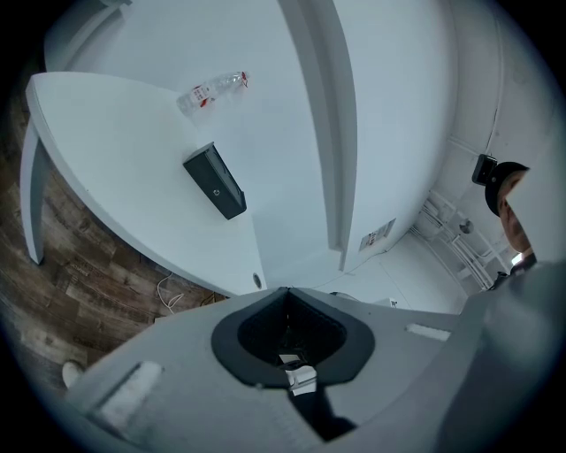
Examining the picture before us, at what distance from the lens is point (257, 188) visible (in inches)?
29.92

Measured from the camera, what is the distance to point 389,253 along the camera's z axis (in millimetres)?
1875

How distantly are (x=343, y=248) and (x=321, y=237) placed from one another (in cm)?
35.7

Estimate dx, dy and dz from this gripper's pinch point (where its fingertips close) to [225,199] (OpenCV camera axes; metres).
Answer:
(-0.191, -0.133, 0.294)

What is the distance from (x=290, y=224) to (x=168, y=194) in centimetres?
88.4

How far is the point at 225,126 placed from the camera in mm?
494

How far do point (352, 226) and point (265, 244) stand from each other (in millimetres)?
757

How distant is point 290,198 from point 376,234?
3.884 feet

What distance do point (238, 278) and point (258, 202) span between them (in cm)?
55.4

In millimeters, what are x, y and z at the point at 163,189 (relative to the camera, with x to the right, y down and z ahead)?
(-233, -68, 204)

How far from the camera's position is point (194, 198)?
1.003ft

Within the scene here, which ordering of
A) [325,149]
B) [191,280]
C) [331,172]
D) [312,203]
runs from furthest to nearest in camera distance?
1. [312,203]
2. [331,172]
3. [325,149]
4. [191,280]

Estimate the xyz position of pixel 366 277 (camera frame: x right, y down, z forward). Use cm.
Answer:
(128.6, 82.0, 179.5)

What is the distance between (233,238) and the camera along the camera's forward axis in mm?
450

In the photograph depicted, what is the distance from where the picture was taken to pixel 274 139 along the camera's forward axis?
60.1 centimetres

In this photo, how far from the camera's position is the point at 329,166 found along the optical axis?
0.798 m

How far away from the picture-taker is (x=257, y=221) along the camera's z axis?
0.932 meters

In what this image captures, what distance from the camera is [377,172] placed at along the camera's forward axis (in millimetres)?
746

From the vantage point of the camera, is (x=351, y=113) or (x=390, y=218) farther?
(x=390, y=218)

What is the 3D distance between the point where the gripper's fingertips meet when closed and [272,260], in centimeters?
126.5

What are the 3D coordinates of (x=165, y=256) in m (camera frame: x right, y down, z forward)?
(-0.182, 0.049, 0.165)

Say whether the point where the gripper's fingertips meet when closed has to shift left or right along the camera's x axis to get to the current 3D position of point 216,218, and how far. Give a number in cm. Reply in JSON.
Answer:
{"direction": "left", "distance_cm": 21.7}

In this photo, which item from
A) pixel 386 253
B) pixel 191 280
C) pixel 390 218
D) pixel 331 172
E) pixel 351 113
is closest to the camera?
pixel 191 280

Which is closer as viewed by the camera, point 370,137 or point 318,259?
point 370,137

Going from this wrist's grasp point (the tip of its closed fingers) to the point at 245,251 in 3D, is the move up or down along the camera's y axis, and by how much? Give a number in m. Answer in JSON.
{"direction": "down", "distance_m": 0.055}

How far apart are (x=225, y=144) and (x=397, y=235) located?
2.461 meters

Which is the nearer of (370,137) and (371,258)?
(370,137)
